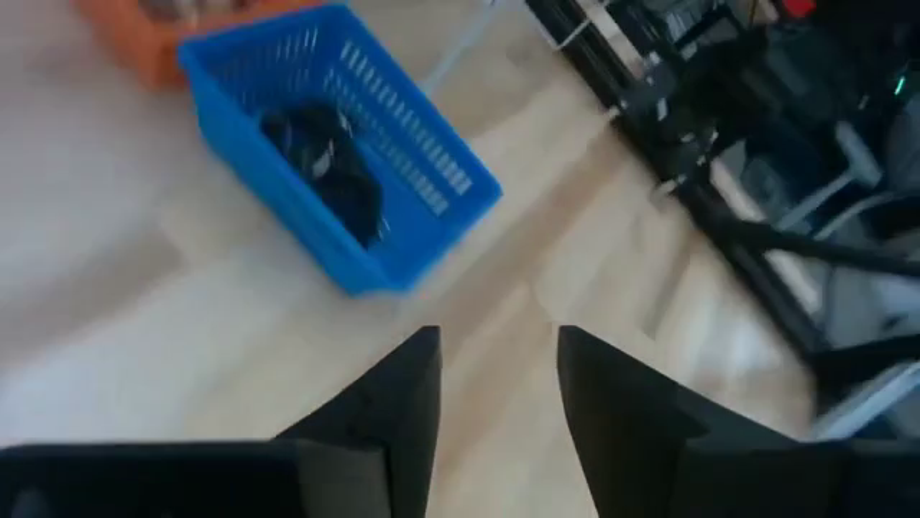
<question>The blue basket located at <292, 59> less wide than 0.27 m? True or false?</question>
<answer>True</answer>
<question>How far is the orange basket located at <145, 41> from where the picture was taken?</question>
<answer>0.215 m</answer>
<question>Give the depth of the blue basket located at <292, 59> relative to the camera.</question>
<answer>0.277 m</answer>
